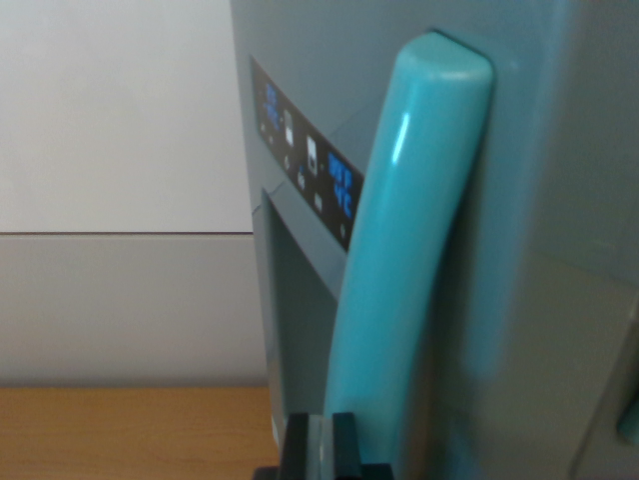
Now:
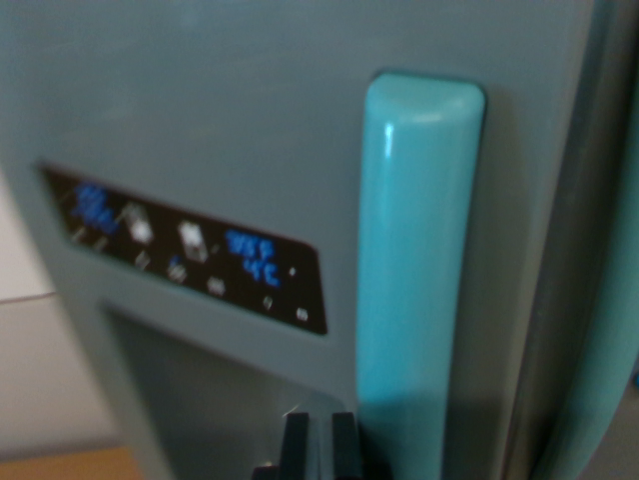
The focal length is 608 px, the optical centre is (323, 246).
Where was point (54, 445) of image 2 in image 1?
[133, 380]
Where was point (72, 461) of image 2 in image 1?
[150, 395]
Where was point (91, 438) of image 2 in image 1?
[167, 377]
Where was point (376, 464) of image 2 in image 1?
on the gripper
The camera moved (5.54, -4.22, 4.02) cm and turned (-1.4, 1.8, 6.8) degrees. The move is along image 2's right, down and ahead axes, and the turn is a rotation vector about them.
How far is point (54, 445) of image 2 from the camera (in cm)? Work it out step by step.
Same point in image 1: (133, 380)
Lens distortion: small
Corrected for the turn = (133, 380) rotated by (1.4, -1.8, -6.8) degrees = (129, 389)
Parallax in x = 129 − 54 = 75 px
Pixels from centre = 129 − 323 = -194 px
Depth = (focal length × move right − pixels from centre × move ahead) ÷ parallax = (608 × 5.54 − (-194) × 4.02) ÷ 75 = (3368.32 − (-779.88)) ÷ 75 = 4148.2 ÷ 75 = 55.3 cm
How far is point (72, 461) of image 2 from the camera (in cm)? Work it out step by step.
Same point in image 1: (150, 395)
Lens distortion: small
Corrected for the turn = (150, 395) rotated by (1.4, -1.8, -6.8) degrees = (148, 401)
Parallax in x = 148 − 72 = 76 px
Pixels from centre = 148 − 323 = -175 px
Depth = (focal length × move right − pixels from centre × move ahead) ÷ parallax = (608 × 5.54 − (-175) × 4.02) ÷ 76 = (3368.32 − (-703.5)) ÷ 76 = 4071.82 ÷ 76 = 53.6 cm
